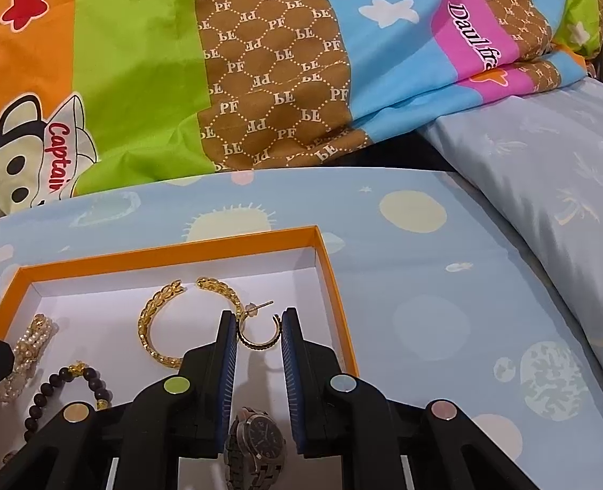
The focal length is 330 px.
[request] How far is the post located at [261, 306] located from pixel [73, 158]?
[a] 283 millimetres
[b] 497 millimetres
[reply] [a]
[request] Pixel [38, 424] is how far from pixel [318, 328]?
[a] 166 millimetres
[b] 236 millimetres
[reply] [a]
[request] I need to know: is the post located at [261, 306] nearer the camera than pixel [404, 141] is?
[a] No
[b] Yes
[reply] [b]
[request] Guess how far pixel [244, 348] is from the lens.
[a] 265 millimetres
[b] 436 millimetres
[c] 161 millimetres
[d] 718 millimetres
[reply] [c]
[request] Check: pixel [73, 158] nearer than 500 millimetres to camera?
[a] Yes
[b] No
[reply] [a]
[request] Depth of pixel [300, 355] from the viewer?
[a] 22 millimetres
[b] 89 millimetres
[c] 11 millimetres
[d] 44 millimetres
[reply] [b]
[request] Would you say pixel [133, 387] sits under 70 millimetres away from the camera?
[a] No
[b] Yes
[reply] [a]
